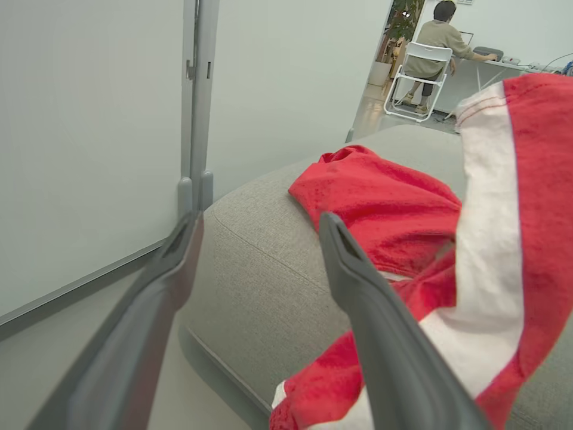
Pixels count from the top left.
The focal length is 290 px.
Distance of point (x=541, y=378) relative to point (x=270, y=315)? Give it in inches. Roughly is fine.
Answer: Approximately 11 inches
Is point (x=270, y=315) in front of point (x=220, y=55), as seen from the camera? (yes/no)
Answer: Yes
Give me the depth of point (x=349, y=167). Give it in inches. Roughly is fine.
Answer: Approximately 17 inches
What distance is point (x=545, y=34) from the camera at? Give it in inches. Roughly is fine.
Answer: Approximately 109 inches
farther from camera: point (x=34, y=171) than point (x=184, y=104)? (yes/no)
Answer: No
